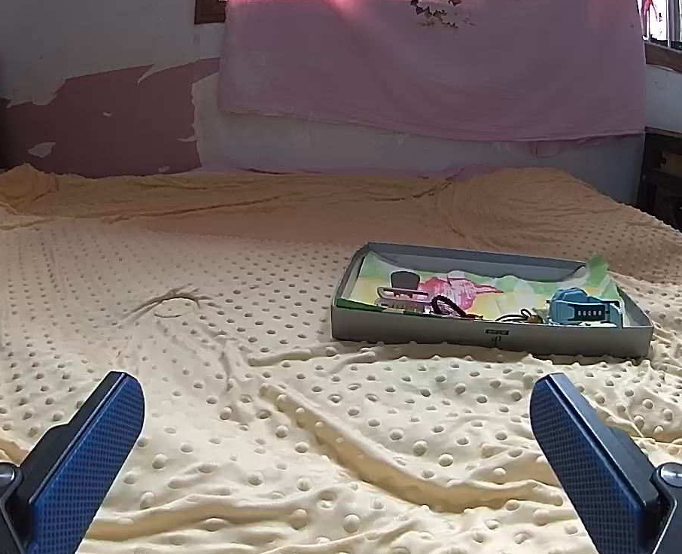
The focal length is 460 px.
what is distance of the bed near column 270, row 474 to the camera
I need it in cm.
about 26.8 cm

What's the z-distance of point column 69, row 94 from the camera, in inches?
about 52.1 in

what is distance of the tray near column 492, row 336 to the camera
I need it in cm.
about 43.3 cm

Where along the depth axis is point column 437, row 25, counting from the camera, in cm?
about 119.0 cm

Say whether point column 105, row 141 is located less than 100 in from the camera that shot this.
yes

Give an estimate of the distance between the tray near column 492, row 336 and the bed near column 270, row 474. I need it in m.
about 0.260 m

